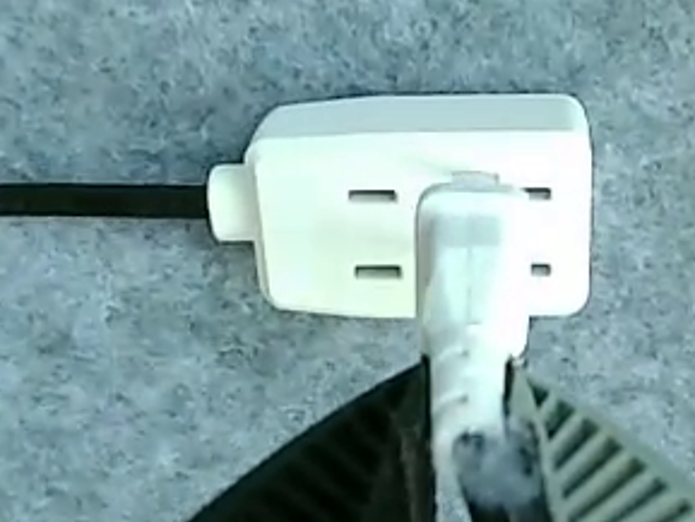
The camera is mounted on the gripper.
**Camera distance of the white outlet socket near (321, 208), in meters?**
0.157 m.

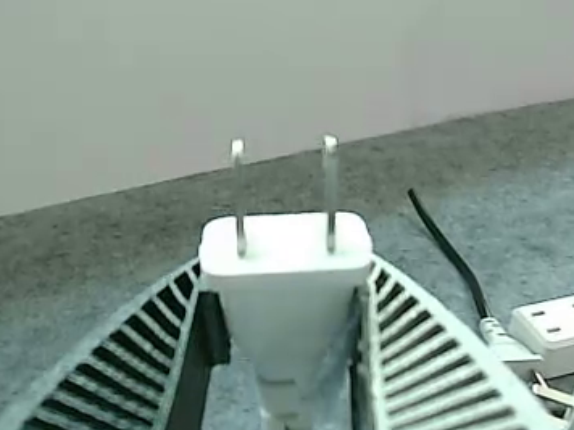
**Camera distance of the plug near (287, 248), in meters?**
0.111 m.

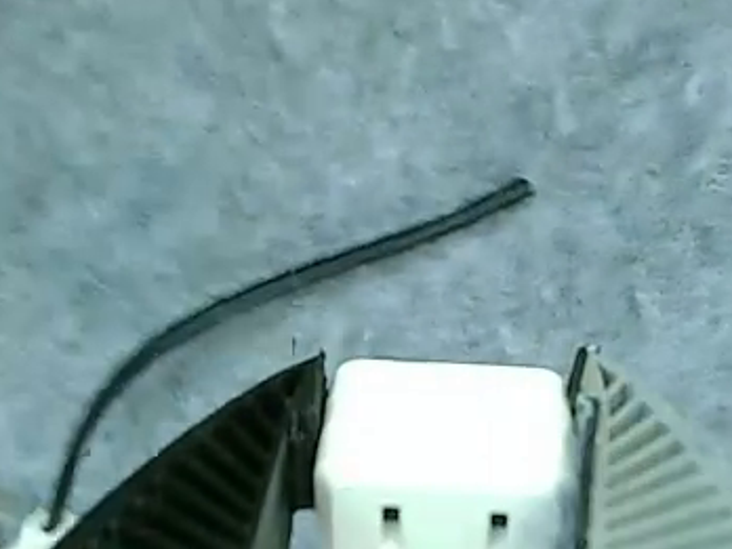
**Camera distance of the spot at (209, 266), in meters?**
0.192 m.

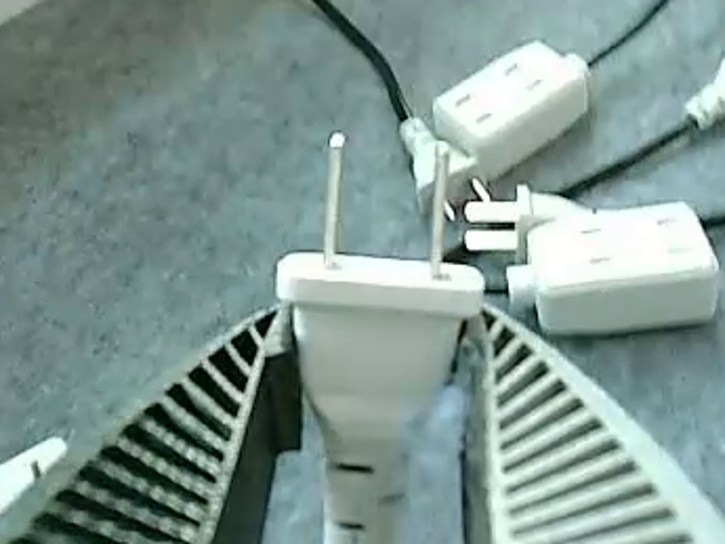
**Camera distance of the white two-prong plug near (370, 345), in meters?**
0.115 m.

